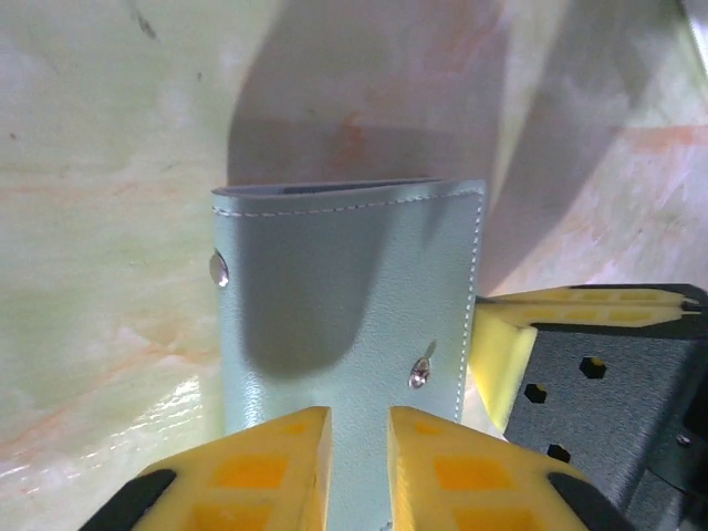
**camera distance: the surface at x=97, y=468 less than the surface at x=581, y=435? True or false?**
true

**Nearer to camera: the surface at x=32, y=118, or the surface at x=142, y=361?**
surface at x=32, y=118

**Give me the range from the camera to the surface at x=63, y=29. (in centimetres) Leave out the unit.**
7.0

